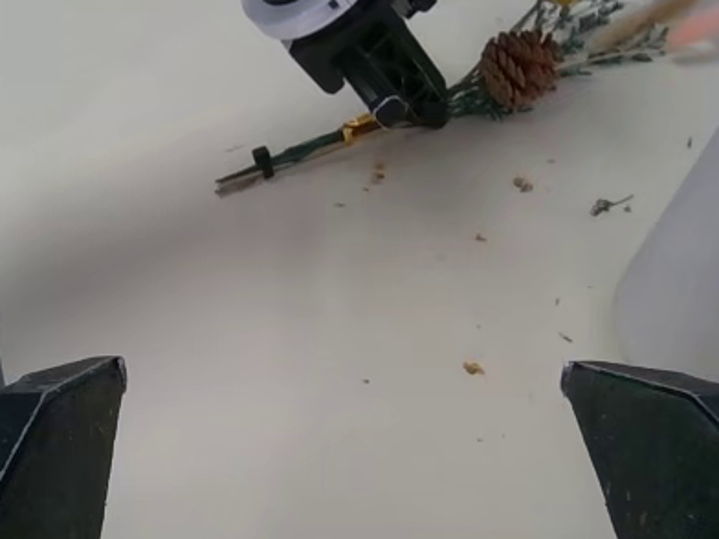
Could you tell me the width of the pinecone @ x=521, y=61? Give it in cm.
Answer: I'd put it at 3.9 cm.
